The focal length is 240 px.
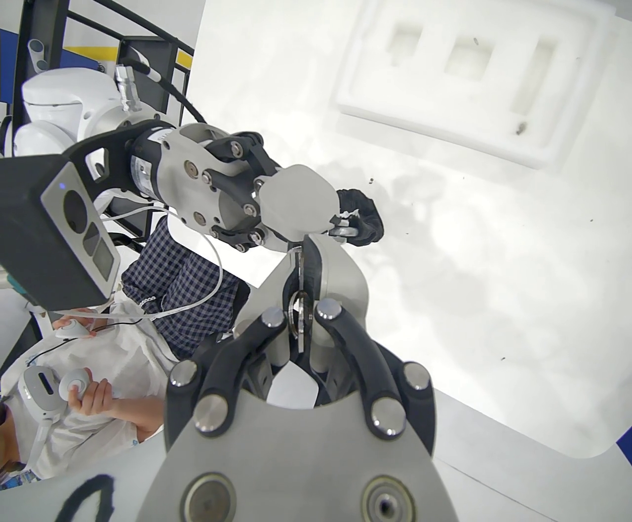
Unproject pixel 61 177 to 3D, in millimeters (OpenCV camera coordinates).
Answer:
(-103, -31, 91)

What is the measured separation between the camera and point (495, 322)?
13.97 inches

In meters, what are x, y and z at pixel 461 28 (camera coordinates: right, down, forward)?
(0.203, -0.299, 0.285)

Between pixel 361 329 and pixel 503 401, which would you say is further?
pixel 503 401

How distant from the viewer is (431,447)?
56 mm

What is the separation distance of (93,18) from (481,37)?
2682 mm

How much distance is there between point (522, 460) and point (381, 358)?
148.2cm

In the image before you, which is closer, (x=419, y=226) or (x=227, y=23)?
(x=419, y=226)

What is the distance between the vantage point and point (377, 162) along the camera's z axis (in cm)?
38.8

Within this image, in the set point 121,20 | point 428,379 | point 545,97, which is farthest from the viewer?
point 121,20

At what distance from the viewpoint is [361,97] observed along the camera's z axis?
34.9 centimetres

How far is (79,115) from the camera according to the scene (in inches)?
6.86

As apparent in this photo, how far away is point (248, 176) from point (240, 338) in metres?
0.102

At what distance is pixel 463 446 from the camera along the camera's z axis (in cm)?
99.0

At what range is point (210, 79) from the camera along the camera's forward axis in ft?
1.602

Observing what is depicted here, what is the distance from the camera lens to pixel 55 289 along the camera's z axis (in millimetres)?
101

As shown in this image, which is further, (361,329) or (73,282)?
(73,282)

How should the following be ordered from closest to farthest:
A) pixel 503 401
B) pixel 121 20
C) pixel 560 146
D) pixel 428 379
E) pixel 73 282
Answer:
pixel 428 379 → pixel 73 282 → pixel 560 146 → pixel 503 401 → pixel 121 20

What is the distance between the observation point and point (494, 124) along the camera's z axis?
293 mm

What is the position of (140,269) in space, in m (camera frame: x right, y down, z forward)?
(-0.555, 0.054, 0.753)

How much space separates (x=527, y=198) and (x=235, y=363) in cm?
42.4

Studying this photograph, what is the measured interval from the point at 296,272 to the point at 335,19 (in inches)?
18.59

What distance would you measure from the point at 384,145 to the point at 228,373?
40.2cm
